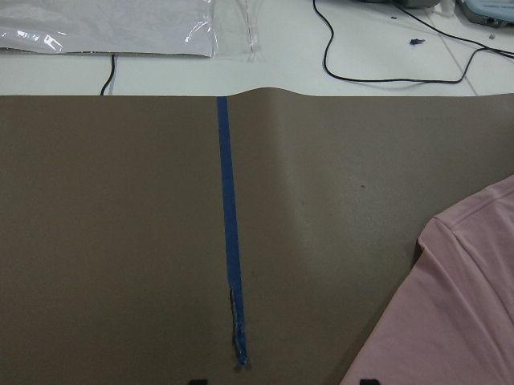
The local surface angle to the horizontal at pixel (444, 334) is 1°.
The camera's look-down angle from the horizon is 56°.
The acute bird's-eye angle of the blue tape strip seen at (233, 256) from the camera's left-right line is 84°.
